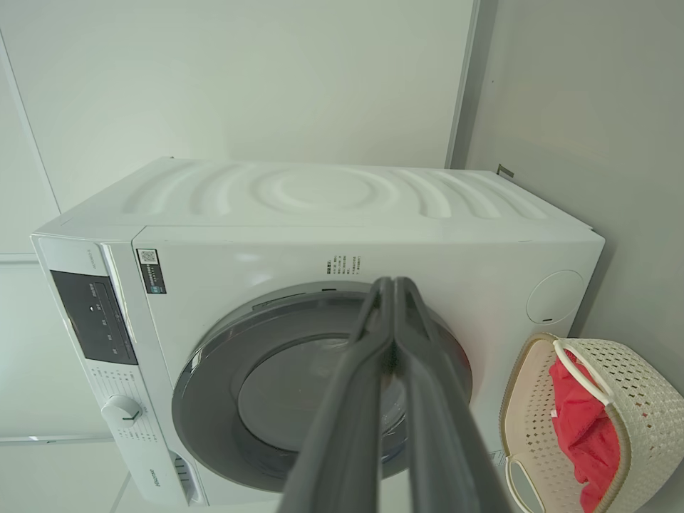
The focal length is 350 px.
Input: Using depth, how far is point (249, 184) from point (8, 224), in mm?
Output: ~867 millimeters
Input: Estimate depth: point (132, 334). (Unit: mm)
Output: ~495 millimeters
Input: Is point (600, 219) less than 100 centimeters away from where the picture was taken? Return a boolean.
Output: true
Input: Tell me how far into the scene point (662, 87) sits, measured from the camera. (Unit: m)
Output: ~0.435 meters
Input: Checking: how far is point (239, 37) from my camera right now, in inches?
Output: ~34.4 inches
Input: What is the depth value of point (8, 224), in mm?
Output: ~1031 millimeters
